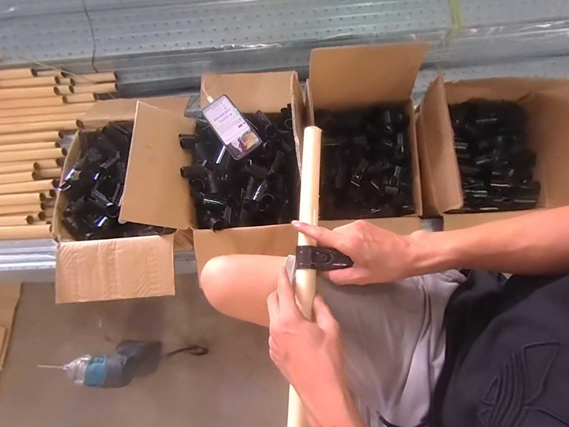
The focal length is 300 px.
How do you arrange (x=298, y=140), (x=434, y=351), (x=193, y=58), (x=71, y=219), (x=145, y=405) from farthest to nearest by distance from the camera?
(x=193, y=58) → (x=145, y=405) → (x=71, y=219) → (x=298, y=140) → (x=434, y=351)

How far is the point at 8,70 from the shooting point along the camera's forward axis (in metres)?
0.881

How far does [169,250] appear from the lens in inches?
25.79

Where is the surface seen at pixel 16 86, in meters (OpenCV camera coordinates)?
(-0.798, -0.379, 0.888)

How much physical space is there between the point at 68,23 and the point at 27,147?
0.398 meters

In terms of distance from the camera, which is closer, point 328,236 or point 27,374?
point 328,236

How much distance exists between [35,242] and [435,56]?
4.442 feet

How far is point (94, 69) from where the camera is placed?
0.939 meters

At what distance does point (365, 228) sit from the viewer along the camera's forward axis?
1.263ft

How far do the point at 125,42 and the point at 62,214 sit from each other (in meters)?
0.555

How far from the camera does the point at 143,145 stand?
0.663 meters

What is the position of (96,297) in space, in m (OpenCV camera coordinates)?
(-0.409, 0.182, 0.650)

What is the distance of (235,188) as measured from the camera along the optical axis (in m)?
0.715

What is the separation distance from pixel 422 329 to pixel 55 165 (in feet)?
3.296

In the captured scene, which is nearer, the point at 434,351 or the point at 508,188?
the point at 434,351

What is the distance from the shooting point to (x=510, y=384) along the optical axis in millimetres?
276

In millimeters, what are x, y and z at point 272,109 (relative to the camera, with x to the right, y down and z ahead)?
(-31, -272, 778)

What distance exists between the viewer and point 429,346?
1.268 feet

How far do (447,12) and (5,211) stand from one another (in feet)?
4.592

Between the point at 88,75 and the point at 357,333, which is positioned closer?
the point at 357,333

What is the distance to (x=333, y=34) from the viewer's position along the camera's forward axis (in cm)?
90.5

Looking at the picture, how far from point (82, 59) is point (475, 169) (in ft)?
3.841

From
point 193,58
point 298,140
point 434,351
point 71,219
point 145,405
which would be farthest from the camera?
point 193,58
